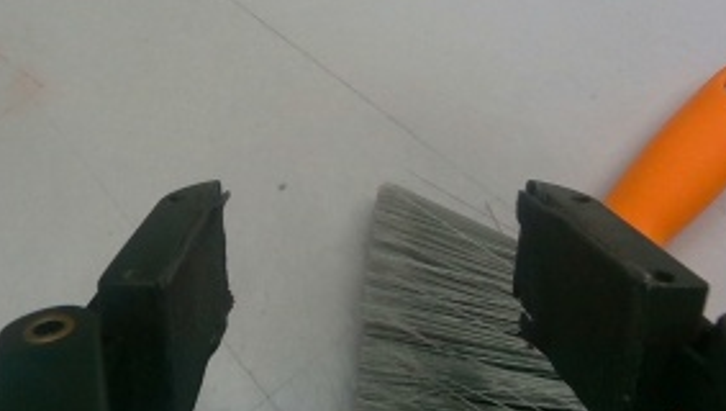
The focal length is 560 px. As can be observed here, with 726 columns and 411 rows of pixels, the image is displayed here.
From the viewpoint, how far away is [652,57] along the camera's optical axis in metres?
0.219

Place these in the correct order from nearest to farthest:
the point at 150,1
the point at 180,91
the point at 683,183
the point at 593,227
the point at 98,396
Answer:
the point at 98,396 < the point at 593,227 < the point at 683,183 < the point at 180,91 < the point at 150,1

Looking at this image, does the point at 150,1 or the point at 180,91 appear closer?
the point at 180,91

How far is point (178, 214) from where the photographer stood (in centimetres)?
8.6

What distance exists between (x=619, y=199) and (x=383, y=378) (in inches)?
3.57

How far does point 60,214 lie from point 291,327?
8.6 centimetres

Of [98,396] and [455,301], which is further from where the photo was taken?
[455,301]

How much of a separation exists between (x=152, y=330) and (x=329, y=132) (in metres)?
0.133

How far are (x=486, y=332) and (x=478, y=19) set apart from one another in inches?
5.30

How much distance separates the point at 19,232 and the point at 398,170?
12.4 cm

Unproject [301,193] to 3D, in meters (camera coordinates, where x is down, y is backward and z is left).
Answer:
(-0.004, -0.179, 0.020)

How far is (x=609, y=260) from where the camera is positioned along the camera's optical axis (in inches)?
3.06

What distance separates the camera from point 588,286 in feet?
0.269

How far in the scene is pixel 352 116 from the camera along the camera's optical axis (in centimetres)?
19.9

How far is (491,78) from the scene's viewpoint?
21.1 centimetres

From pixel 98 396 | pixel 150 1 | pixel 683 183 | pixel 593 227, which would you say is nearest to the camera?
pixel 98 396

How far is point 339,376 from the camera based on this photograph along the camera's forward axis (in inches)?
5.79

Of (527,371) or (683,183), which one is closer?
(527,371)

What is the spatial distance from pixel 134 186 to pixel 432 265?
100 millimetres

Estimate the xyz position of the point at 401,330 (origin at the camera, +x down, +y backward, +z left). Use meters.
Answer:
(0.034, -0.154, -0.010)

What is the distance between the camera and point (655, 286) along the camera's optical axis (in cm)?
7.1

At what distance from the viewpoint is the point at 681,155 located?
0.588 feet

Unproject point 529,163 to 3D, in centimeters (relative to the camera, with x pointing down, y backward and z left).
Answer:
(-1.4, -18.8, -5.5)
